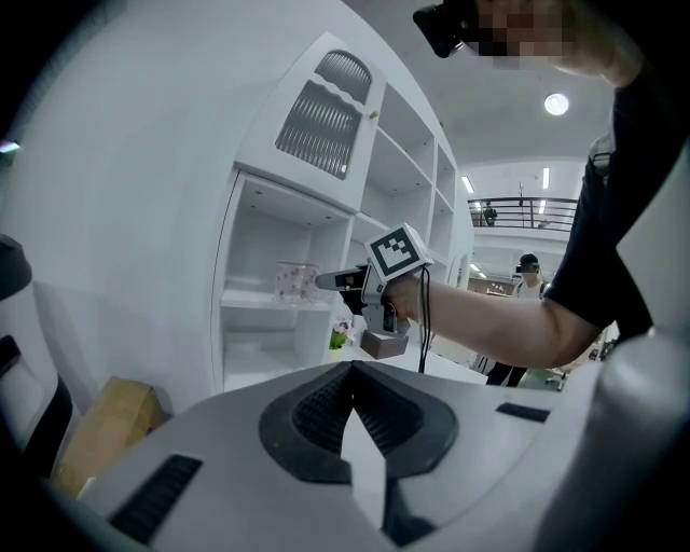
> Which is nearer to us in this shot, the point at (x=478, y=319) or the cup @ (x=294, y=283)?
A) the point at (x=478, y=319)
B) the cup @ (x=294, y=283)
A
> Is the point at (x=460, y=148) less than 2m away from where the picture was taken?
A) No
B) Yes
A
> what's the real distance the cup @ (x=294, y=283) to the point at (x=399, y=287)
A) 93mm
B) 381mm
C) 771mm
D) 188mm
D
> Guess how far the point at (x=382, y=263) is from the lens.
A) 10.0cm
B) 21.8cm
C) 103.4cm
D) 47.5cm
B
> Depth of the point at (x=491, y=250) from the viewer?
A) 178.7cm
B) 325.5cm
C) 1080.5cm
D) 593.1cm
B
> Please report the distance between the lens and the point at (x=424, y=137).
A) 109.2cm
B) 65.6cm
B
